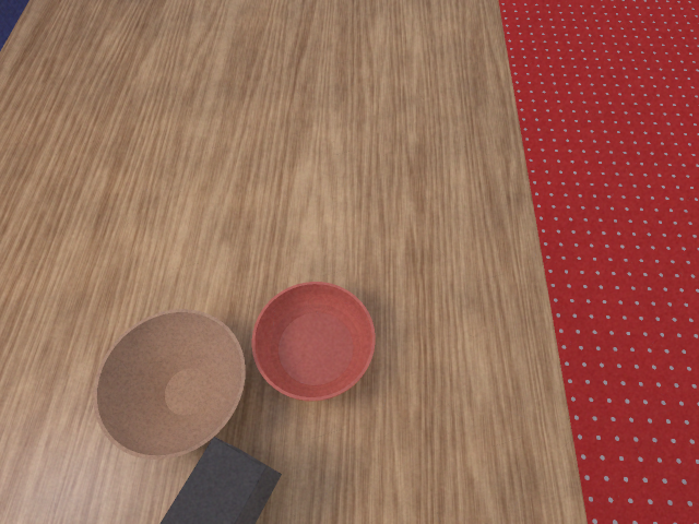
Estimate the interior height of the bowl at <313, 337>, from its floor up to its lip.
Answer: roughly 3.0 cm
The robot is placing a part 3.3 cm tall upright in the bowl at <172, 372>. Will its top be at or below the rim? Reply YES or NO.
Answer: YES
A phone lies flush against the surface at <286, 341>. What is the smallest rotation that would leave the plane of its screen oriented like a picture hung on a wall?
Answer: roughly 89°
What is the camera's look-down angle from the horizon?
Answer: roughly 63°
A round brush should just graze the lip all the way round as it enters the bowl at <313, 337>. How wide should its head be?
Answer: roughly 10.0 cm
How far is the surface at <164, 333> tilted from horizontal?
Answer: roughly 55°
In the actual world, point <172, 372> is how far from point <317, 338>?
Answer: roughly 13.3 cm
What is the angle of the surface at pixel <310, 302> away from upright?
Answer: roughly 40°
